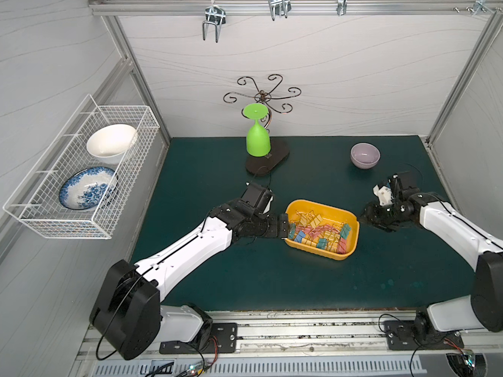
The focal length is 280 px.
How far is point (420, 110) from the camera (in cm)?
117.0
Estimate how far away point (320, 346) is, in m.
0.738
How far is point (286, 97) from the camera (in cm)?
91.1
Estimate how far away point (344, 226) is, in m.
0.938
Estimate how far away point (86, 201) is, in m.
0.649
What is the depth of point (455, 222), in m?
0.552
